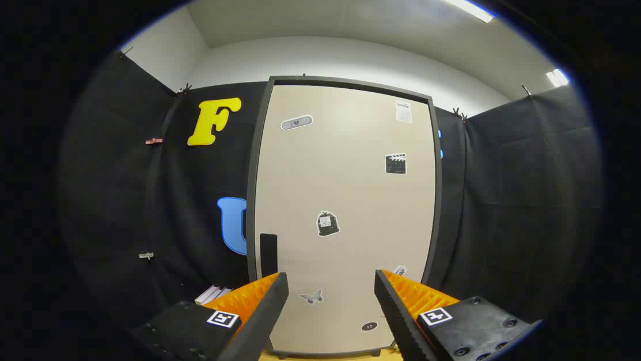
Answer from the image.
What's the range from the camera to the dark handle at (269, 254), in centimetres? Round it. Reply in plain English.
The distance between the lens and the dark handle at (269, 254) is 30 cm.
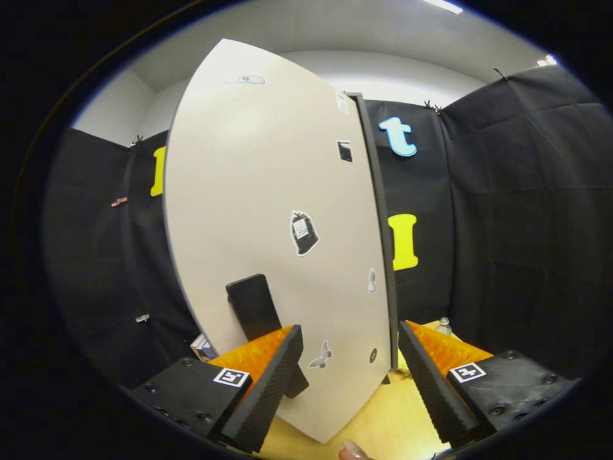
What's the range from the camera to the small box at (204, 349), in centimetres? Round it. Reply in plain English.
The distance between the lens and the small box at (204, 349) is 49 cm.
